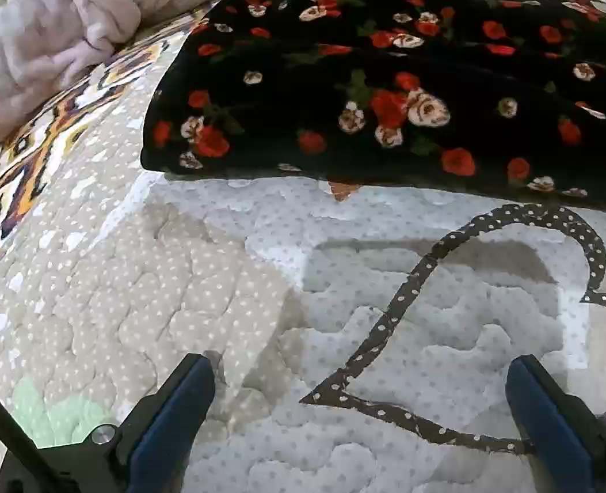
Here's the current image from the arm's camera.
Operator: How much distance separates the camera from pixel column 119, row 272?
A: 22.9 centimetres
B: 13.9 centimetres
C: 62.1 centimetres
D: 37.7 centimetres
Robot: B: 13.9 centimetres
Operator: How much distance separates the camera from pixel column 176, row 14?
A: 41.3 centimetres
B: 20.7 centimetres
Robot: A: 41.3 centimetres
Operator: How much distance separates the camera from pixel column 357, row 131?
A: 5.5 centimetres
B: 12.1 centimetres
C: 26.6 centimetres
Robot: B: 12.1 centimetres
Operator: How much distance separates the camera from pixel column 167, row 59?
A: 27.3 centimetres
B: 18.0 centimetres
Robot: A: 27.3 centimetres
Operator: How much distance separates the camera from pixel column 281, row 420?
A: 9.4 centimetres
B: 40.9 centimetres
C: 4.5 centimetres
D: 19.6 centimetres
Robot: A: 9.4 centimetres
